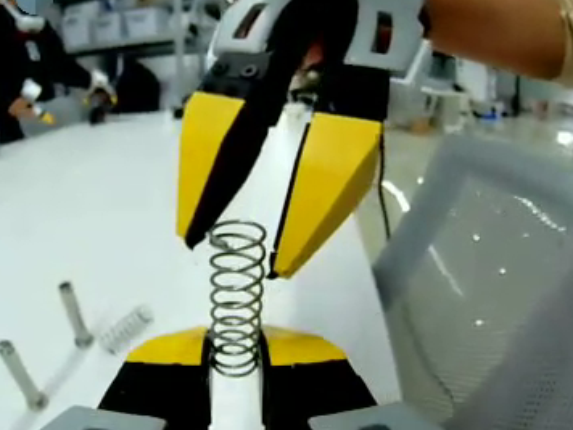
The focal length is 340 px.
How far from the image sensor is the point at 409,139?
4717 millimetres

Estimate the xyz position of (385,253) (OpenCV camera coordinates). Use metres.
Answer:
(0.106, 0.043, 0.353)

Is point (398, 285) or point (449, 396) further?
point (398, 285)

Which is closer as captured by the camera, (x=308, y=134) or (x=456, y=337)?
(x=308, y=134)

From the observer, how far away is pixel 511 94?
488.6 centimetres

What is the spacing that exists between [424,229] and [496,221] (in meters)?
0.087

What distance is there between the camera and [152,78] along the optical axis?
2096mm

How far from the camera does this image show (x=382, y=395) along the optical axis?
0.685 feet

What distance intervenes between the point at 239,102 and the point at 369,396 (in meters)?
0.090

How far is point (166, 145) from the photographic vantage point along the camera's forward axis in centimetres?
88.5

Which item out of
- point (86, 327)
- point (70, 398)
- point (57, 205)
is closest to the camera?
point (70, 398)

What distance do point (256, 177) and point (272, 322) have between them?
394 mm

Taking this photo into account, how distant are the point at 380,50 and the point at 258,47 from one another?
0.045 meters

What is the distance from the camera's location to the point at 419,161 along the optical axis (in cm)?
366.7

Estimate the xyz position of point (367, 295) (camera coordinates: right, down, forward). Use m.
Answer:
(0.078, 0.077, 0.314)

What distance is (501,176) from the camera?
240mm

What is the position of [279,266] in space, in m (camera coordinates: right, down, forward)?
(-0.002, 0.013, 0.088)

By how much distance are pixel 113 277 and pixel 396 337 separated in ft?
0.909

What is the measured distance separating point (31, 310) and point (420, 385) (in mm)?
333

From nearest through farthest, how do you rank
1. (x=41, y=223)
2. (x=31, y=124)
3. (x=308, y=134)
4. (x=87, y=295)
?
(x=308, y=134) < (x=87, y=295) < (x=41, y=223) < (x=31, y=124)

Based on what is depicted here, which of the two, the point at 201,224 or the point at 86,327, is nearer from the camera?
the point at 201,224

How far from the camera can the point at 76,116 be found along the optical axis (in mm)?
1437

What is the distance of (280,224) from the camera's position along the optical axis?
0.093m
